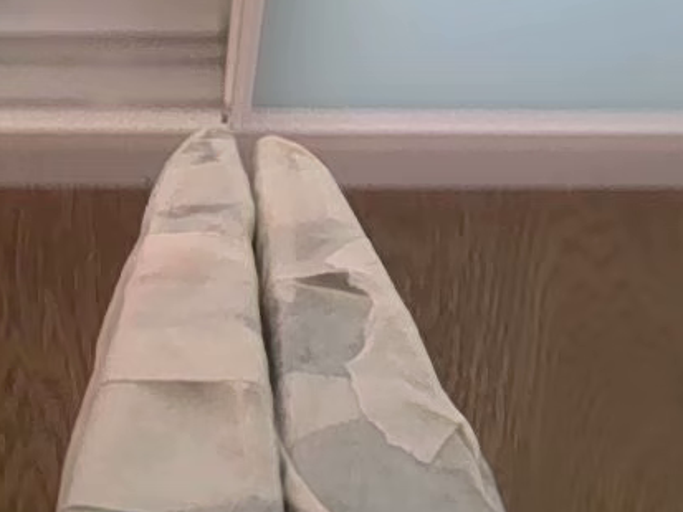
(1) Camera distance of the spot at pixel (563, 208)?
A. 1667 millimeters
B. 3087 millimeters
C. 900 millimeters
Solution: C. 900 millimeters
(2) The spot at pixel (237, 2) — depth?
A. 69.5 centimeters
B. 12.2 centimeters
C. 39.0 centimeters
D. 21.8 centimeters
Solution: A. 69.5 centimeters
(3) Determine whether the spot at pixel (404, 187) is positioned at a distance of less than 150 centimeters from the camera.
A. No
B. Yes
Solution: B. Yes
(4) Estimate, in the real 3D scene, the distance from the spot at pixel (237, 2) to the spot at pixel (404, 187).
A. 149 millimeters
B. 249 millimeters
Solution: B. 249 millimeters
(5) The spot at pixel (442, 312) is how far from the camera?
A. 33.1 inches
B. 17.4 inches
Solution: A. 33.1 inches
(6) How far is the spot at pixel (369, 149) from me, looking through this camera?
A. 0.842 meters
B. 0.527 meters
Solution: A. 0.842 meters
